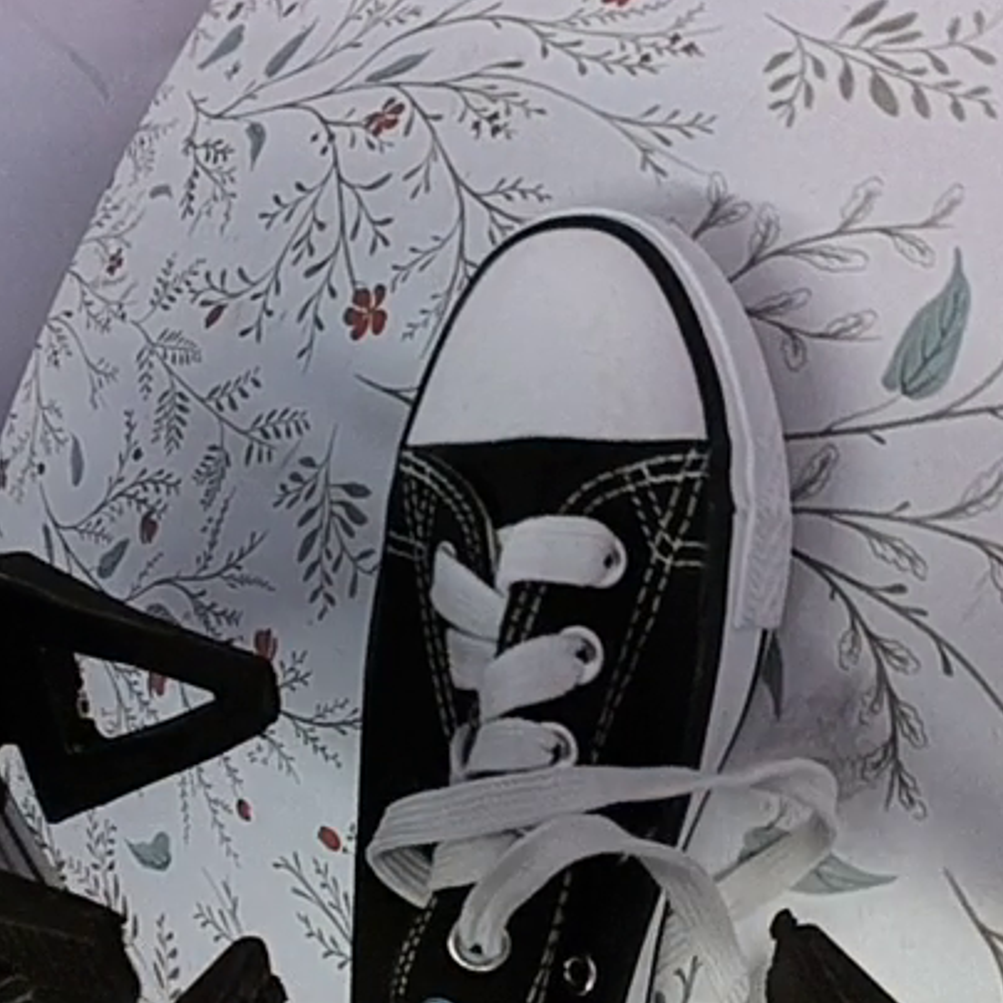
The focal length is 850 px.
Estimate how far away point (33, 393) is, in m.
0.37
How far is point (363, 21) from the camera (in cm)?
28.0
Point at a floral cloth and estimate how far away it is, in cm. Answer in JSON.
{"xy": [994, 187], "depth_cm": 15.3}
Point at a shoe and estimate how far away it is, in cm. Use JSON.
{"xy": [592, 530], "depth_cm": 14.2}
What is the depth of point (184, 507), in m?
0.28
